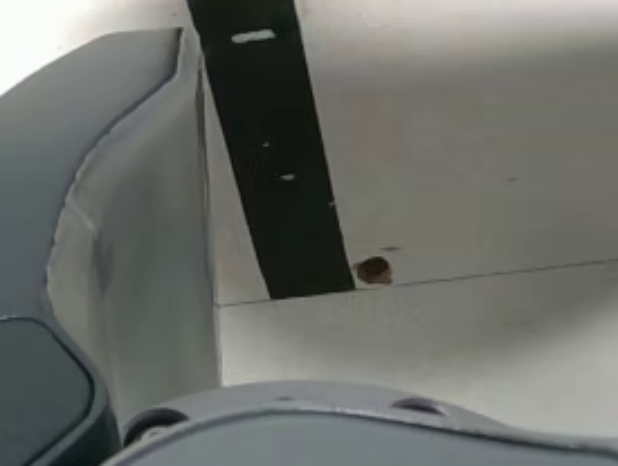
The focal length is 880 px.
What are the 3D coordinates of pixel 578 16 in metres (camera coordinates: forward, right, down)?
(0.168, 0.050, -0.041)

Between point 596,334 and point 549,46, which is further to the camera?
point 596,334

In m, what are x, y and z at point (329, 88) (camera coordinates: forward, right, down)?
(0.176, 0.004, -0.029)

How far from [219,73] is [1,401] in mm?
114

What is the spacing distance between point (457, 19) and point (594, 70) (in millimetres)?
29

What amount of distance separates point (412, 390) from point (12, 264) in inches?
6.53

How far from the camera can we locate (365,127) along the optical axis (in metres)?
0.182

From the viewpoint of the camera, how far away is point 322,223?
19.8 cm

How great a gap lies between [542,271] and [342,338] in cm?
4.9

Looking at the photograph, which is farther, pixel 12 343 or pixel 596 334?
pixel 596 334

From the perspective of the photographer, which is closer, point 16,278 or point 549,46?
point 16,278

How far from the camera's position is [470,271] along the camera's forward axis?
0.680 feet

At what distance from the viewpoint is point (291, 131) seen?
18.2 centimetres

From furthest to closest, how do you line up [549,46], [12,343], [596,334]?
[596,334], [549,46], [12,343]

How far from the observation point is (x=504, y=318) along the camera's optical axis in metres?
0.217

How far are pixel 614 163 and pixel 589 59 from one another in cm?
2.6

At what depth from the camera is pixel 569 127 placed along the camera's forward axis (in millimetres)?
184

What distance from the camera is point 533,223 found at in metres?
0.199

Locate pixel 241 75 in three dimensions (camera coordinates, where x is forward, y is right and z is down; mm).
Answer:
(173, -13, -31)

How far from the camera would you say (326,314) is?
0.215 meters

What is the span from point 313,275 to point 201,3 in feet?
0.237

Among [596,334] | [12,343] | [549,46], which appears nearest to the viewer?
[12,343]

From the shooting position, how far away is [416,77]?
0.175m
